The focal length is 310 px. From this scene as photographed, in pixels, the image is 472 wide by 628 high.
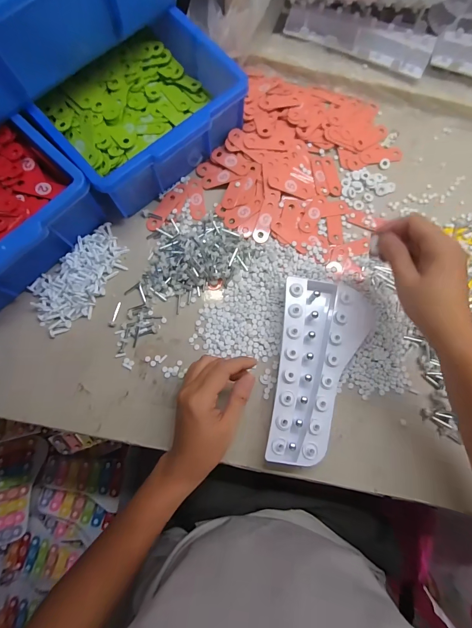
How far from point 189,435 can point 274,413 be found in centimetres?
10.7

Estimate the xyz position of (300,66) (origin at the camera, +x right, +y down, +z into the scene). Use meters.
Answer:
(0.104, -0.397, 0.489)

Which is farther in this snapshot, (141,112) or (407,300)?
(141,112)

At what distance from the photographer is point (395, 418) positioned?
0.40 m

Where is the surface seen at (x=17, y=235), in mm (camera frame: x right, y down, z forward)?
(-248, -90, 347)

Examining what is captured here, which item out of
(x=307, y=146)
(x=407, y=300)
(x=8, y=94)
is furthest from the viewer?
(x=307, y=146)

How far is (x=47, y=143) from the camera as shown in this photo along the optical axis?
376 millimetres

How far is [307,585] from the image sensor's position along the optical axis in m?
0.30

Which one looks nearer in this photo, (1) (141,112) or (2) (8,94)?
(2) (8,94)

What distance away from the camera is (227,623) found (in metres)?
0.27

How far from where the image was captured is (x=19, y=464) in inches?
30.64

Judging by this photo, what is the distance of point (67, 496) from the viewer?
2.491 feet

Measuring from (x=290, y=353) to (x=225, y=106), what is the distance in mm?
327

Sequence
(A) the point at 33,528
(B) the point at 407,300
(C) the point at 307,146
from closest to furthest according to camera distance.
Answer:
1. (B) the point at 407,300
2. (C) the point at 307,146
3. (A) the point at 33,528

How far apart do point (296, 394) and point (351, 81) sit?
493 mm

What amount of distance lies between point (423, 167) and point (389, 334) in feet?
0.93

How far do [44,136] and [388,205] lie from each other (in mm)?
479

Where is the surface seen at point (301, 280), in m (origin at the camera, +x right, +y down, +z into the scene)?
(0.087, -0.045, 0.402)

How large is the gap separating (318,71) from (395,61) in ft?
0.39

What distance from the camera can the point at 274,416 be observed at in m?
0.36

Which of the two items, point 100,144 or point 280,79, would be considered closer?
point 100,144

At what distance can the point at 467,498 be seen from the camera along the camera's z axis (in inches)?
14.70

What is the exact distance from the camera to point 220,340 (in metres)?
0.42
